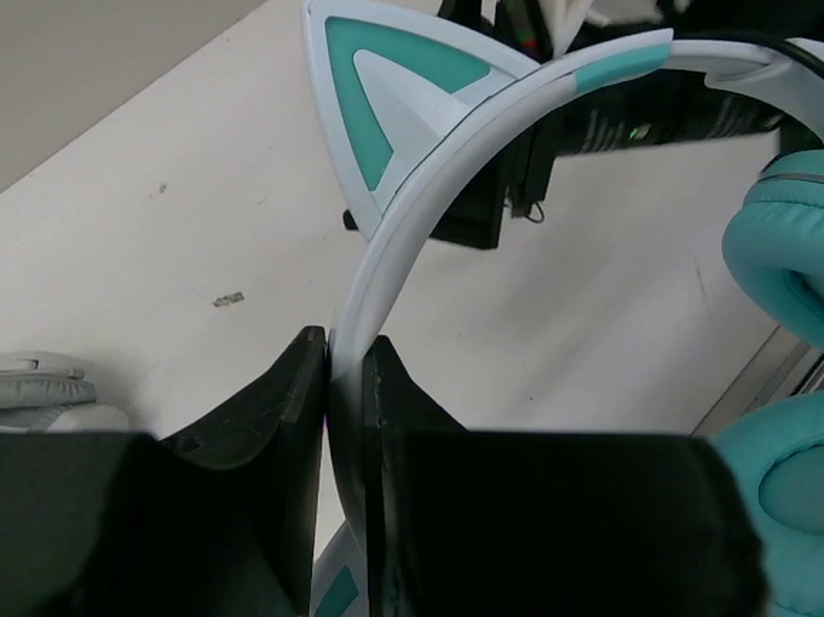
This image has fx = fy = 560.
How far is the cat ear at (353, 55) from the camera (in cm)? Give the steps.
Actual size ≈ 4.2 cm
Opposite edges: (304, 7), (441, 141)
Apparent size = √((441 - 304)² + (141 - 7)²) = 192 px
Distance = focal length · actual size / apparent size = 560 · 4.2 / 192 = 12.2 cm
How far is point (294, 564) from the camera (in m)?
0.089
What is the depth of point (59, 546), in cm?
3.0
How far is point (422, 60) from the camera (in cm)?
12.1
